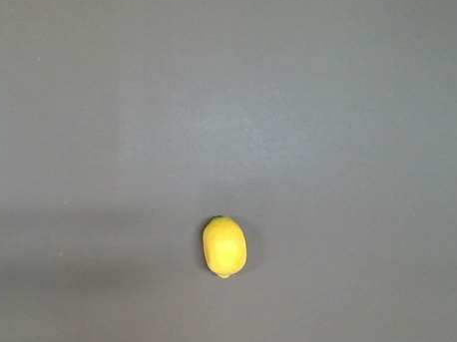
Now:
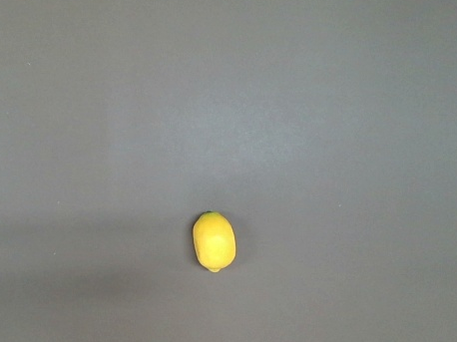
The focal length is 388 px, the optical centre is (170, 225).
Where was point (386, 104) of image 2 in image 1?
[405, 110]
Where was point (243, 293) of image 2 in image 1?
[252, 299]
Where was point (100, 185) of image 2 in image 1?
[108, 186]
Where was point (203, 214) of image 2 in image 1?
[213, 219]
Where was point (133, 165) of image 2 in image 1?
[143, 165]
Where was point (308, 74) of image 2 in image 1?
[326, 77]
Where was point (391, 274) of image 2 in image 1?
[403, 284]
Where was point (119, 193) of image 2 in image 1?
[128, 195]
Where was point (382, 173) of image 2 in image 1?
[398, 181]
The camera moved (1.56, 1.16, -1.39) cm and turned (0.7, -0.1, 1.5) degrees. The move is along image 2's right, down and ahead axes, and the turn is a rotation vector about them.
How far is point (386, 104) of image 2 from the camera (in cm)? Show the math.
In image 1: (405, 110)
Lens distortion: small
Without the rotation = (405, 110) rotated by (-0.7, 0.1, -1.5) degrees = (402, 109)
Parallax in x = 402 − 386 = 16 px
Pixels from centre = 402 − 170 = 232 px
Depth = (focal length × move right − pixels from centre × move ahead) / parallax = (388 × 1.56 − 232 × (-1.39)) / 16 = (605.28 − (-322.48)) / 16 = 927.76 / 16 = 58.0 cm
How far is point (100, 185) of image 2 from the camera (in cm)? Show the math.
In image 1: (108, 186)
Lens distortion: small
Without the rotation = (108, 186) rotated by (-0.7, 0.1, -1.5) degrees = (108, 192)
Parallax in x = 108 − 100 = 8 px, too small to triangulate
Estimated depth ≈ 60.3 cm
